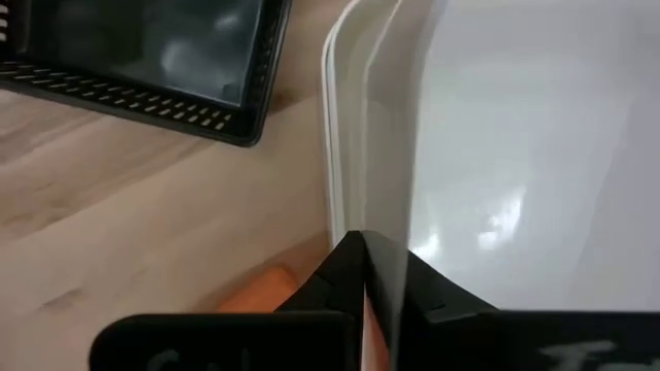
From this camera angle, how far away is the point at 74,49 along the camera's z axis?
0.20m

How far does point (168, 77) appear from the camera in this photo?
0.21m

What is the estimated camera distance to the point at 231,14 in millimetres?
206

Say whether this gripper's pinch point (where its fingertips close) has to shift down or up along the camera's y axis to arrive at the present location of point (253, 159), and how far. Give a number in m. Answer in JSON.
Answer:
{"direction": "up", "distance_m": 0.040}

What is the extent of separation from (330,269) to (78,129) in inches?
8.42

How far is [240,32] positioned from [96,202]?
147 mm

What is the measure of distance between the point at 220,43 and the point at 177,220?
121 mm

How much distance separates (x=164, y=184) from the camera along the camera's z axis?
225mm

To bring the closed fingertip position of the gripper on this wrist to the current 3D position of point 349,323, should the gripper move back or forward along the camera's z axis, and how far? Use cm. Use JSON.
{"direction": "back", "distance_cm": 7.2}

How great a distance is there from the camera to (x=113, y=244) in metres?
0.23

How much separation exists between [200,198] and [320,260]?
0.325 ft

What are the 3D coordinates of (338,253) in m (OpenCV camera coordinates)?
(0.002, 0.017, 0.088)

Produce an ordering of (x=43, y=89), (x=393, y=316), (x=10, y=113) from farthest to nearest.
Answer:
(x=10, y=113) > (x=43, y=89) > (x=393, y=316)

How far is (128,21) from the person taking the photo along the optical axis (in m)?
0.20

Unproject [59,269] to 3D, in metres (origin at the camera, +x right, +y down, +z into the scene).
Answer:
(-0.187, 0.055, 0.226)

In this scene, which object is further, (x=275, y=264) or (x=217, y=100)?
(x=275, y=264)

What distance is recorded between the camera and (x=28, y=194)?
0.21 metres

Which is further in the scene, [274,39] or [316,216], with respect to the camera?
[316,216]

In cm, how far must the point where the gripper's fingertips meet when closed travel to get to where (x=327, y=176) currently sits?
13.7

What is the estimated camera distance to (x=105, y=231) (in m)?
0.23

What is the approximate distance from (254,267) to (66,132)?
150 mm

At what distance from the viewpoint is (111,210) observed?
0.732 feet

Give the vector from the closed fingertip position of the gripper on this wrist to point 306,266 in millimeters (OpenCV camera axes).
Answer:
(-30, 40, 147)

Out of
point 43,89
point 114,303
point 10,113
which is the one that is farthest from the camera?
point 114,303

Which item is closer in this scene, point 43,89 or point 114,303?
point 43,89

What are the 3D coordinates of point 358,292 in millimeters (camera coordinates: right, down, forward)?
(5, 21, 67)

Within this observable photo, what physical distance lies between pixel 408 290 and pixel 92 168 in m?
0.23
